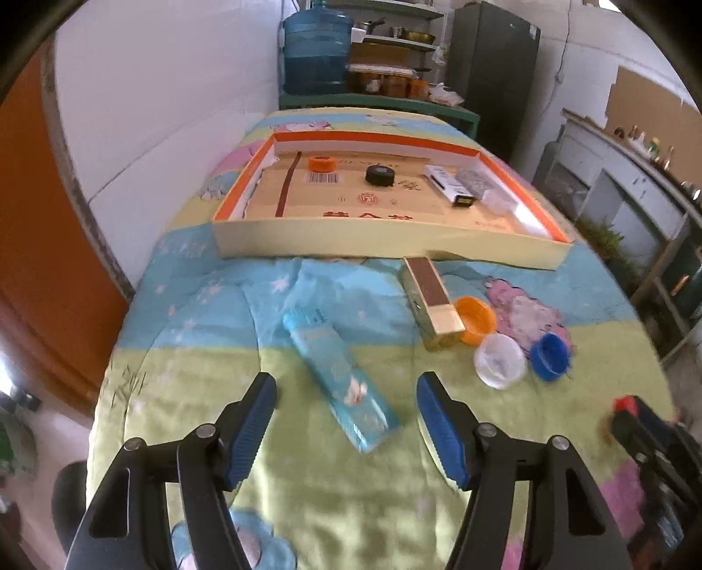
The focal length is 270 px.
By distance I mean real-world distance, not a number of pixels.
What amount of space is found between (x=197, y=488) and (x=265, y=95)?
831 mm

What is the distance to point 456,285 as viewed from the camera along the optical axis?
0.582 ft

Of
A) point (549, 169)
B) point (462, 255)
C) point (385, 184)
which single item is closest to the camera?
point (462, 255)

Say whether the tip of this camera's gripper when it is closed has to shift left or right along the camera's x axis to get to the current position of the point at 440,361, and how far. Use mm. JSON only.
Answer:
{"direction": "right", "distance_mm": 51}

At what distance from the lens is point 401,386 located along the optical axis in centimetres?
13.2

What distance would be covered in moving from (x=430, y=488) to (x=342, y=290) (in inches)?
4.82

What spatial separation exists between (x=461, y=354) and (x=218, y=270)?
0.550 feet

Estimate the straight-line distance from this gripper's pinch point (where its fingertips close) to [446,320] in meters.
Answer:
0.061

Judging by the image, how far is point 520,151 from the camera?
66.03 inches

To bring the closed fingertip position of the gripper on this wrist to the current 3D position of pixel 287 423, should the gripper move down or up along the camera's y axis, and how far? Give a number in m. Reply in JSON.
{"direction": "down", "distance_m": 0.020}

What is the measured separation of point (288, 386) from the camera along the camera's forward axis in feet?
0.418

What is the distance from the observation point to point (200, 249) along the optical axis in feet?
0.613

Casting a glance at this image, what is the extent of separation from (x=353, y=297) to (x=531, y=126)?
2.474 m

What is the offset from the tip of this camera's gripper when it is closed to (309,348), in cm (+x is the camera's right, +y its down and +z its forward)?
(-1.9, -1.3, 0.4)

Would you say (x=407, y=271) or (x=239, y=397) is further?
(x=407, y=271)

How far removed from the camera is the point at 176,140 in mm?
205

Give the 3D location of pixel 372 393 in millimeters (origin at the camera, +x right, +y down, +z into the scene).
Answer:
(11, 41, 120)

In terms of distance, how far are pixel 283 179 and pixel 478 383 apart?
9.74 inches

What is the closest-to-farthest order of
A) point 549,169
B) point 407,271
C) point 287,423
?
point 287,423 < point 407,271 < point 549,169

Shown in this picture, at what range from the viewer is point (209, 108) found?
26.3cm

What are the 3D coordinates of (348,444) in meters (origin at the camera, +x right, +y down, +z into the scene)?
(0.000, 0.063, 0.111)

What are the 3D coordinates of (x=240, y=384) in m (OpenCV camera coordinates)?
(-0.054, 0.040, 0.125)

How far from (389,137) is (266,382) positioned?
343 millimetres

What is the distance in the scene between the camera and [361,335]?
0.149 m

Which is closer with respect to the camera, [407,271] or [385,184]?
[407,271]

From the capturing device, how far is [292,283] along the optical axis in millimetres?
167
